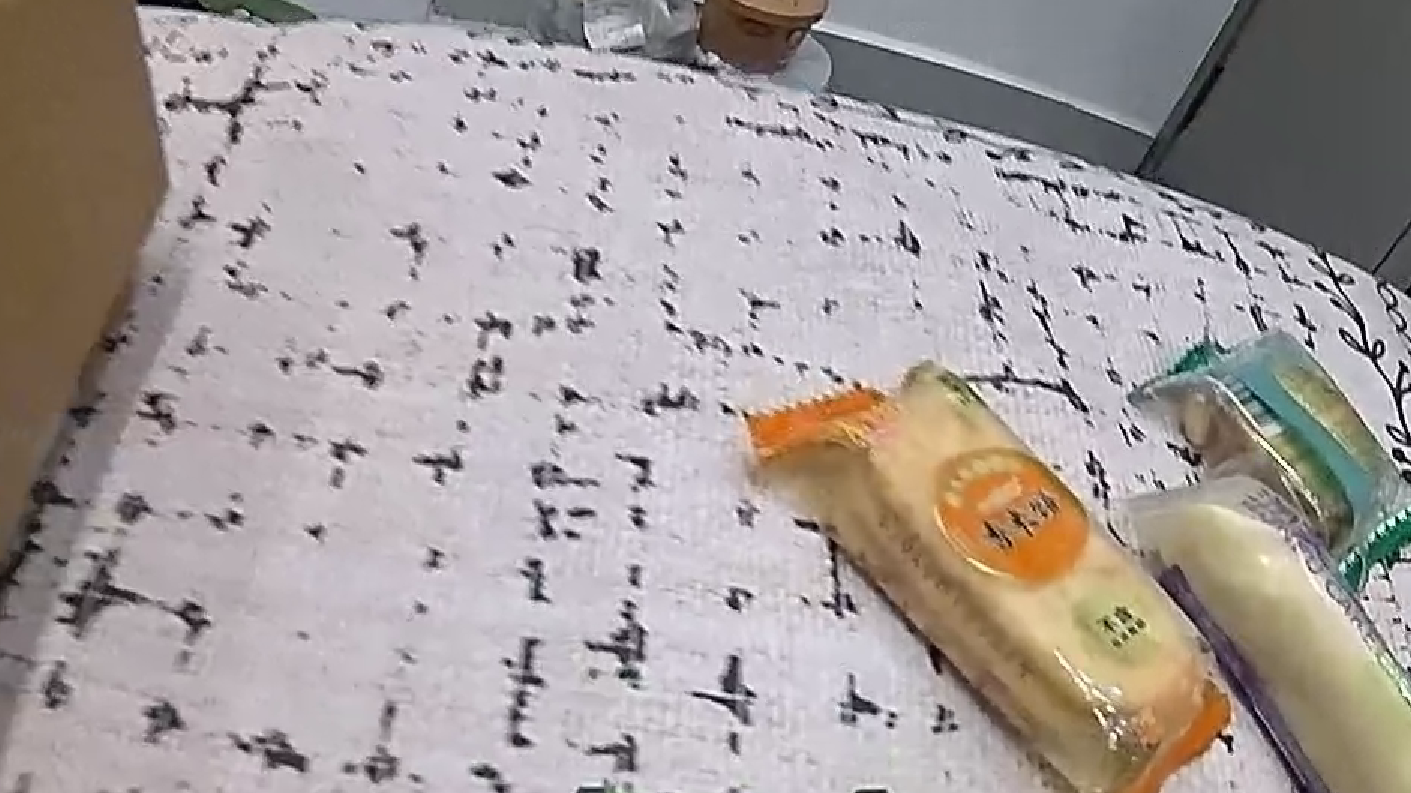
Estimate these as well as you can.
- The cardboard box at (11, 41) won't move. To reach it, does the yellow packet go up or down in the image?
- Up
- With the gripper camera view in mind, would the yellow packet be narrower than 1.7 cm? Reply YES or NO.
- NO
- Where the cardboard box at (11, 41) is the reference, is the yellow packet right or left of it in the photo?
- Right
